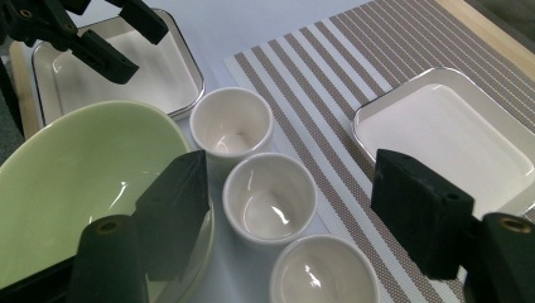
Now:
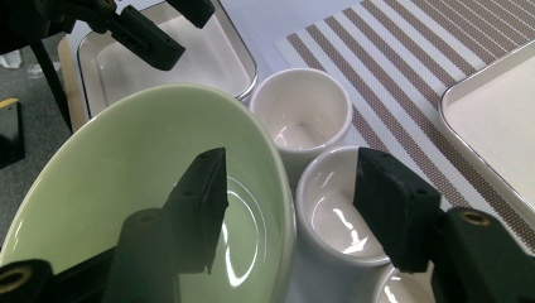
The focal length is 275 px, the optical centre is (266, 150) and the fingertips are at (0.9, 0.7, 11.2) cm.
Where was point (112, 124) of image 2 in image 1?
[67, 131]
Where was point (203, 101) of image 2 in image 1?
[145, 114]
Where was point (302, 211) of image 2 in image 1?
[227, 209]
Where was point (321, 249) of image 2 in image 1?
[248, 240]
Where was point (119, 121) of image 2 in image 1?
[72, 127]
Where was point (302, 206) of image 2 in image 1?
[227, 204]
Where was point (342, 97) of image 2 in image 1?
[266, 113]
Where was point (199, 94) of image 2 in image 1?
[143, 110]
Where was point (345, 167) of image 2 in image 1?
[268, 170]
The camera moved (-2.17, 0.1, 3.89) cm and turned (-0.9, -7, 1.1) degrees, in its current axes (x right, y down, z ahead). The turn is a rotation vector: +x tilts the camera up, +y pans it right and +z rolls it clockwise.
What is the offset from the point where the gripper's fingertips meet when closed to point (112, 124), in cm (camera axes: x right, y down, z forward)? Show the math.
In image 1: (67, 131)
Lens distortion: small
Without the rotation = (67, 131) rotated by (0.9, 7, -1.1) degrees = (114, 131)
Parallax in y = 131 - 124 = 7 px, too small to triangulate
Depth by eye: about 13.1 cm
Right of the camera = (x - centre x) * depth / focal length = (112 - 266) * 13.1 / 275 = -7.3 cm
Down from the camera = (y - centre y) * depth / focal length = (124 - 150) * 13.1 / 275 = -1.2 cm
From the fingertips = (right, down, depth) - fingertips = (-7.3, -1.2, 13.1) - (0.9, 0.7, 11.2) = (-8.2, -1.9, 1.9) cm
Between the fingers? no
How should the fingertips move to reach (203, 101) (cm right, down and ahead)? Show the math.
In image 1: (145, 114)
Lens distortion: small
Without the rotation = (145, 114) rotated by (0.9, 7, -1.1) degrees = (182, 113)
Parallax in x = 182 - 203 = -21 px
Pixels from centre = 182 - 266 = -84 px
Depth = (focal length * move right - pixels from centre * move ahead) / parallax = (275 * (-2.17) - (-84) * 3.89) / (-21) = (-596.75 - (-326.76)) / (-21) = -269.99 / (-21) = 12.9 cm
Right of the camera = (x - centre x) * depth / focal length = (203 - 266) * 12.9 / 275 = -3.0 cm
Down from the camera = (y - centre y) * depth / focal length = (101 - 150) * 12.9 / 275 = -2.3 cm
From the fingertips = (right, down, depth) - fingertips = (-3.0, -2.3, 12.9) - (0.9, 0.7, 11.2) = (-3.9, -3.0, 1.7) cm
Between the fingers? no
